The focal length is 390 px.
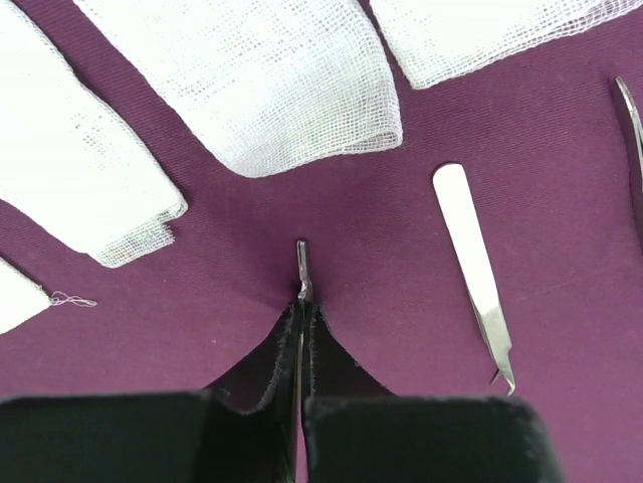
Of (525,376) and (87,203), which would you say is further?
(525,376)

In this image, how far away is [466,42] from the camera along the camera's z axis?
0.089 m

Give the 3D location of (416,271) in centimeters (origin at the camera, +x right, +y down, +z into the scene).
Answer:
(3.1, 0.9, 13.8)

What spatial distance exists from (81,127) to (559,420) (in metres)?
0.244

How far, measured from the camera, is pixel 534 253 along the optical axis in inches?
5.22

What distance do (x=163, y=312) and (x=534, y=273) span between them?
139 millimetres

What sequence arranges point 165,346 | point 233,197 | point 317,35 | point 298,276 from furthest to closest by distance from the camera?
point 165,346 > point 298,276 > point 233,197 > point 317,35

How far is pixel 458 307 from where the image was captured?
0.149m

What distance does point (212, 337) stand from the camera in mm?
160

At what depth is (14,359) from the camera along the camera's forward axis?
168 millimetres

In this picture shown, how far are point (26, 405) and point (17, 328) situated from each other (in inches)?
6.29

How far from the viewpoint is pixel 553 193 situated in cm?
11.8

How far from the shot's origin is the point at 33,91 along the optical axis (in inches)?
3.88

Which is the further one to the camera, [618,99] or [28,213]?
[28,213]

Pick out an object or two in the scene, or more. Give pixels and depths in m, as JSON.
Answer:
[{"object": "purple cloth", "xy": [382, 262], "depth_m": 0.135}]

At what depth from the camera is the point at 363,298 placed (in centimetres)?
14.6

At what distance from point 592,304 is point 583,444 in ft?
0.397

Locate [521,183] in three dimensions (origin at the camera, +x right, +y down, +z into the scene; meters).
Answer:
(0.058, -0.018, 0.116)
